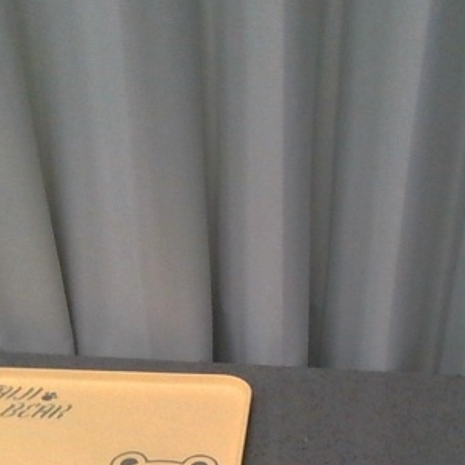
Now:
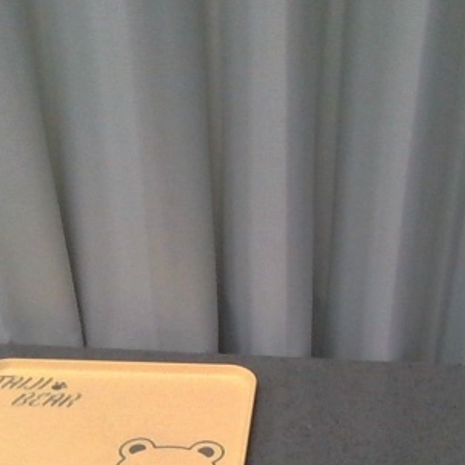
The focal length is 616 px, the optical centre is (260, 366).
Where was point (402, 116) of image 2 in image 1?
[402, 122]
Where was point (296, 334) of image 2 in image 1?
[292, 344]
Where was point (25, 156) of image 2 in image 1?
[15, 161]
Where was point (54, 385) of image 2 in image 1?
[44, 396]
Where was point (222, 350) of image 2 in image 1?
[217, 359]
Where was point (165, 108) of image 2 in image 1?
[159, 113]
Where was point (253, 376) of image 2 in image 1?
[248, 386]
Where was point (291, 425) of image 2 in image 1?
[287, 438]
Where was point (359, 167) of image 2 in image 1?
[357, 173]
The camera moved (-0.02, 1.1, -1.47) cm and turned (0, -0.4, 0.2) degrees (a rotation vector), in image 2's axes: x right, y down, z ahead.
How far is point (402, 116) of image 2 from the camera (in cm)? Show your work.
In image 1: (402, 122)
Lens distortion: small
Without the rotation = (402, 122) rotated by (0, 0.4, -0.2) degrees = (406, 121)
Shift in y = 121 - 116 = 5 px, too small to triangulate
Estimated depth ≈ 58.7 cm
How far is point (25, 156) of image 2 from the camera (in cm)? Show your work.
In image 1: (15, 161)
Lens distortion: small
Without the rotation = (15, 161) rotated by (0, 0.4, -0.2) degrees = (19, 162)
Shift in x = 19 - 25 = -6 px, too small to triangulate
Estimated depth ≈ 61.7 cm
